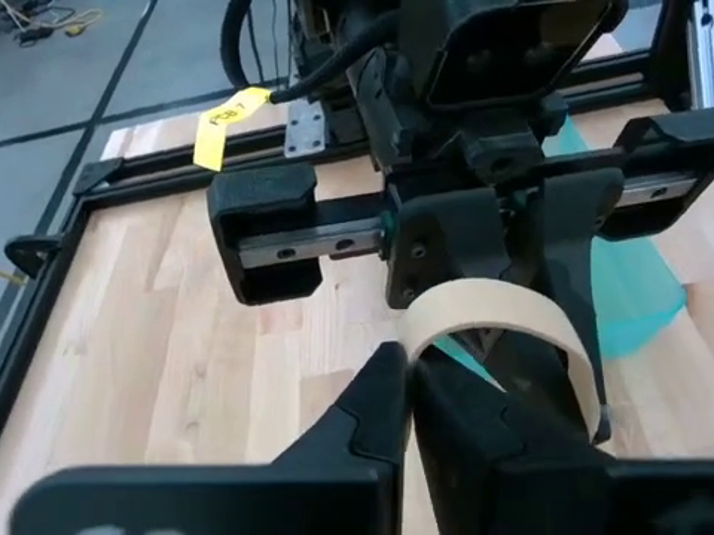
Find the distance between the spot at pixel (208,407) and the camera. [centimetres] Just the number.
42.6
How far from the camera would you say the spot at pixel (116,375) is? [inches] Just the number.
18.4
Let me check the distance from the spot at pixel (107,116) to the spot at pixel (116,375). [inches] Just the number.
98.3
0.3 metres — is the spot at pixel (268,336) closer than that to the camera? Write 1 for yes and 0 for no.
0
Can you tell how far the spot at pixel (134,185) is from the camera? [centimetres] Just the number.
62.9
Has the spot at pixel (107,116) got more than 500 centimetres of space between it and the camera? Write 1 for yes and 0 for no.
0
